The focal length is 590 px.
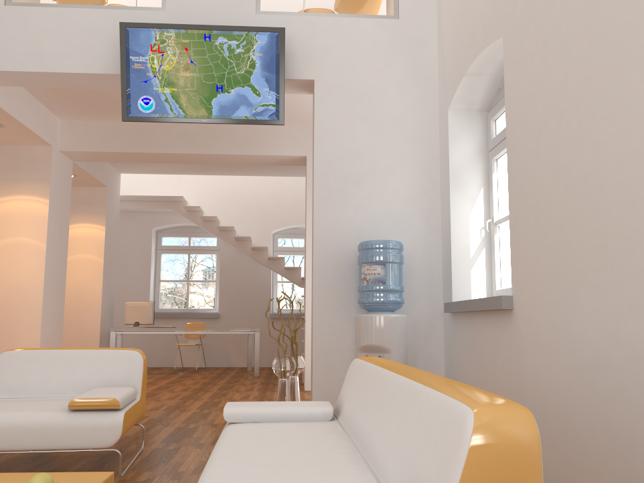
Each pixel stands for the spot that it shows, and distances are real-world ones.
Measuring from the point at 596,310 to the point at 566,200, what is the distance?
1.88 feet

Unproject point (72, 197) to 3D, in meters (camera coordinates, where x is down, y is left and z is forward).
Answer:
(-0.71, 3.99, 9.53)

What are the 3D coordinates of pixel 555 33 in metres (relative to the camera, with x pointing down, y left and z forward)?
(-1.04, -1.17, 2.98)

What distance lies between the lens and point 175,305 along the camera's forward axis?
43.8 feet

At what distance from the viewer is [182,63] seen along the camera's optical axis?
5081mm

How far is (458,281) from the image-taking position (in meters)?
4.83

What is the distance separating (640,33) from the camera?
88.6 inches

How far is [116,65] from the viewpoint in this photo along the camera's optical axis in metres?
5.24

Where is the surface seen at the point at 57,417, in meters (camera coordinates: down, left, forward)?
(0.94, 1.40, 3.15)

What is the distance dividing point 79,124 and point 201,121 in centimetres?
327

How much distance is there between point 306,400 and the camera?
6408 mm

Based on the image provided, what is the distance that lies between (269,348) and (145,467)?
7.87 meters

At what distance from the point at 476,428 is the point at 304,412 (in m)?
1.71

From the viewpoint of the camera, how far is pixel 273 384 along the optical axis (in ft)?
26.5

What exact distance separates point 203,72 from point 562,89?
3.19m

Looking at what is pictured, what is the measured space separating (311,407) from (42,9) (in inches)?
175

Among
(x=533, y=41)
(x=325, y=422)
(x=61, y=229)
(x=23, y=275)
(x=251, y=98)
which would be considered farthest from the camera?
(x=61, y=229)

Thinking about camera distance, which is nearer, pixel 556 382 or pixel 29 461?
pixel 556 382

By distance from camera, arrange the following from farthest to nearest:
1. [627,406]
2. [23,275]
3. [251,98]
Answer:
[23,275]
[251,98]
[627,406]

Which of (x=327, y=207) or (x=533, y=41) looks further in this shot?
(x=327, y=207)

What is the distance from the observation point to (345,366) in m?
4.99

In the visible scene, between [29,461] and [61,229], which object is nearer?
[29,461]

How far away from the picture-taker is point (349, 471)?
1.86 m
